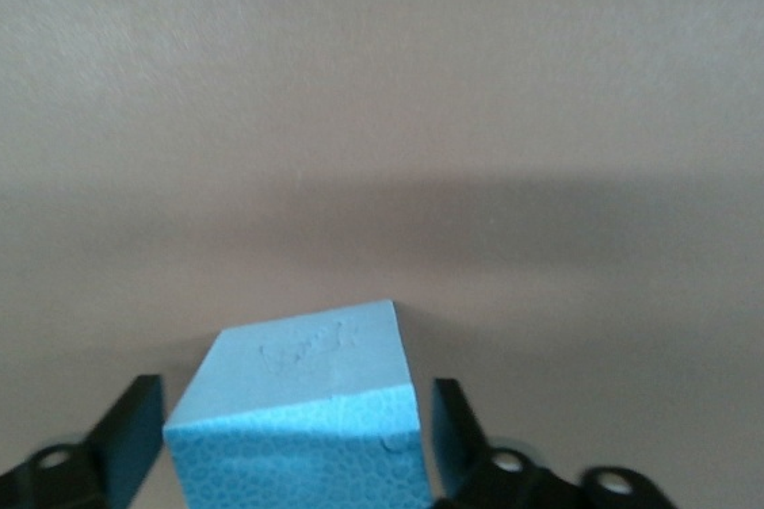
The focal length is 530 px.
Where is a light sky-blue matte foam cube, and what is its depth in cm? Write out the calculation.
Location: (293, 432)
Opposite edges: (172, 454), (416, 410)
Apparent size = √((416 − 172)² + (454 − 410)²) = 248 px
Real size ≈ 5.7 cm
Distance from the camera = focal length × real size / apparent size = 530 × 5.7 / 248 = 12.2 cm
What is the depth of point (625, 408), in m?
0.183
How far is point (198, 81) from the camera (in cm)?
16.9
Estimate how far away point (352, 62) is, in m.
0.167
